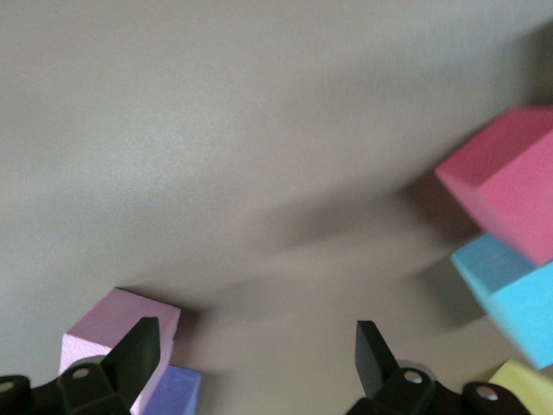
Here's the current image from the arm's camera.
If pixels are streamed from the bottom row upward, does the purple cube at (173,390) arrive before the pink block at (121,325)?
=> yes
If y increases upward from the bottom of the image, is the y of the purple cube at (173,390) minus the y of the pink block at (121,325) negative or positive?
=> negative
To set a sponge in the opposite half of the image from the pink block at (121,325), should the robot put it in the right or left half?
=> right
